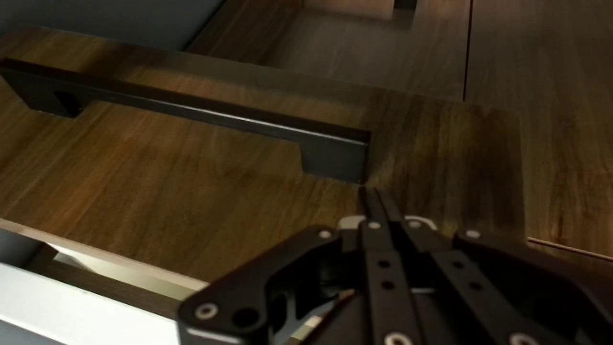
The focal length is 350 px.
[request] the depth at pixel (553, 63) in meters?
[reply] 0.46 metres
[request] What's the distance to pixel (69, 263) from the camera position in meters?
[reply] 0.33 metres
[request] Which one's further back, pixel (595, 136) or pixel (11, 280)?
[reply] pixel (595, 136)
